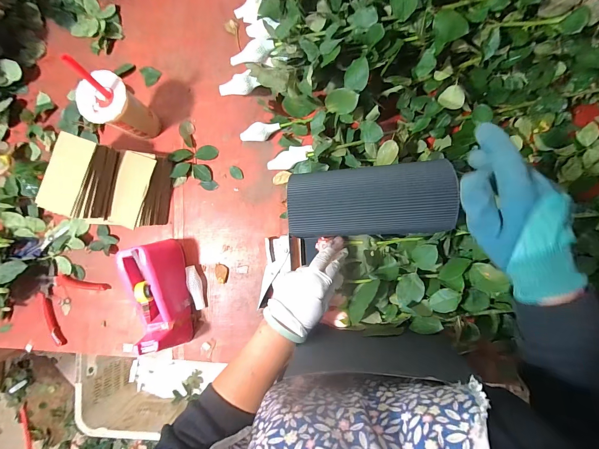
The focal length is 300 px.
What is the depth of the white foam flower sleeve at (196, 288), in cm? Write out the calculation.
Endpoints: (190, 265), (200, 310)
Actual span ≈ 9.2 cm
Apparent span = sqrt((200 - 190)^2 + (310 - 265)^2) = 46 px
Distance from the camera = focal length * actual span / apparent span = 300 * 9.2 / 46 = 60.0 cm
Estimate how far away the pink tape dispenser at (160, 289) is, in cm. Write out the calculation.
Endpoints: (147, 244), (168, 348)
Actual span ≈ 20.0 cm
Apparent span = sqrt((168 - 147)^2 + (348 - 244)^2) = 106 px
Distance from the camera = focal length * actual span / apparent span = 300 * 20.0 / 106 = 56.6 cm
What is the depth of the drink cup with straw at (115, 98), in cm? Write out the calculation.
Endpoints: (61, 56), (159, 133)
Actual span ≈ 22.6 cm
Apparent span = sqrt((159 - 61)^2 + (133 - 56)^2) = 125 px
Distance from the camera = focal length * actual span / apparent span = 300 * 22.6 / 125 = 54.2 cm
